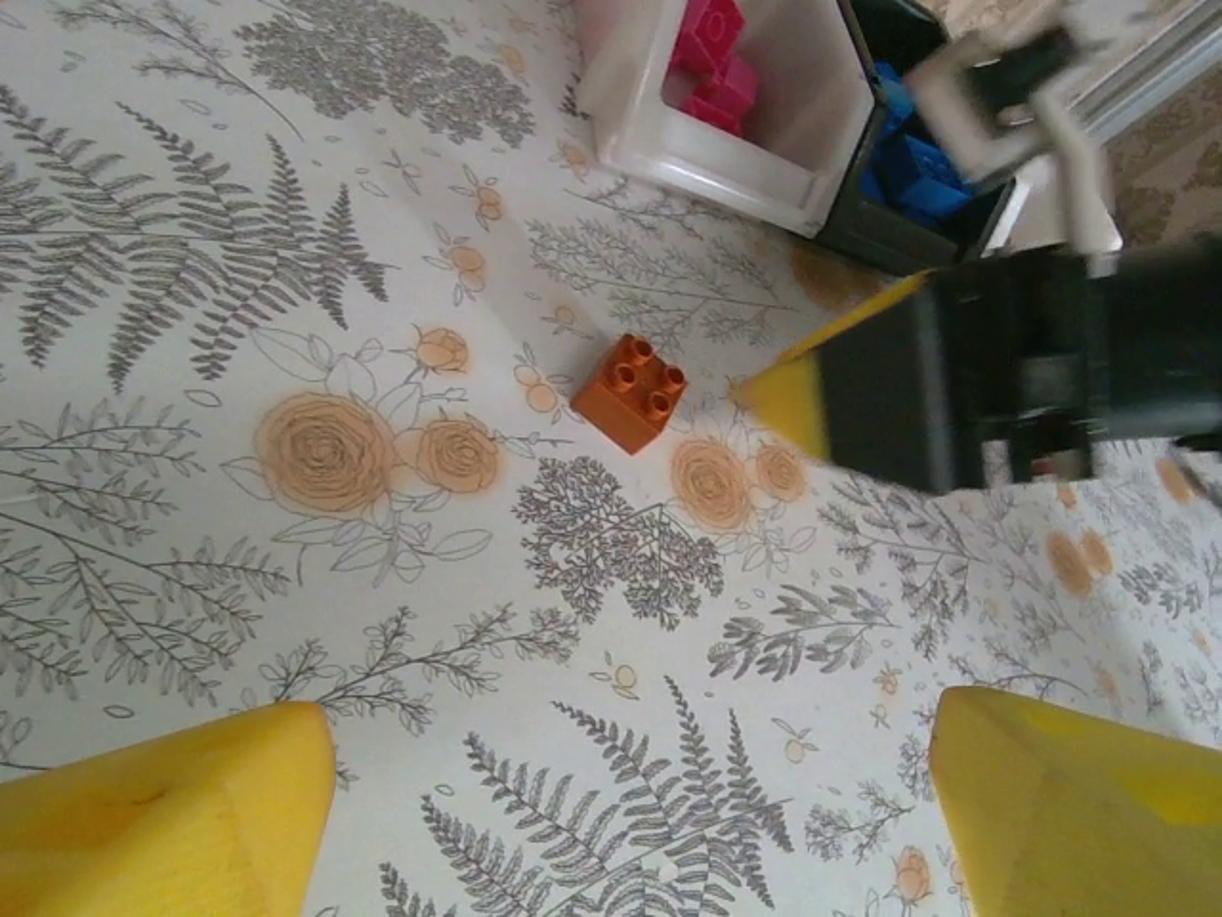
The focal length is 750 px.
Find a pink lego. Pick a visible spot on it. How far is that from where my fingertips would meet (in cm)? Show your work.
Where the fingertips would meet: at (631, 732), depth ≈ 9.4 cm
Pink lego: at (732, 86), depth ≈ 37.9 cm
Forward = object depth - fingertip depth = 37.9 - 9.4 = 28.5 cm
Right of the fingertips ≈ 5.7 cm
Down from the fingertips ≈ -22.5 cm
Distance = sqrt(forward^2 + right^2 + down^2) = sqrt(28.5^2 + 5.7^2 + (-22.5)^2) = 36.8 cm
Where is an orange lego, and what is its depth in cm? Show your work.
Pixel: (631, 396)
Edge pixels: (603, 430), (661, 359)
Apparent size = sqrt((661 - 603)^2 + (430 - 359)^2) = 92 px
Actual size ≈ 3.5 cm
Distance from the camera = focal length * actual size / apparent size = 750 * 3.5 / 92 = 28.5 cm
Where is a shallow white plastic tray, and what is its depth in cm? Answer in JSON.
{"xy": [778, 176], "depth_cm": 35.0}
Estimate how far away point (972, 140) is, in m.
0.206
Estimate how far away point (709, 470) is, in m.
0.303
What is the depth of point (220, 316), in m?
0.220
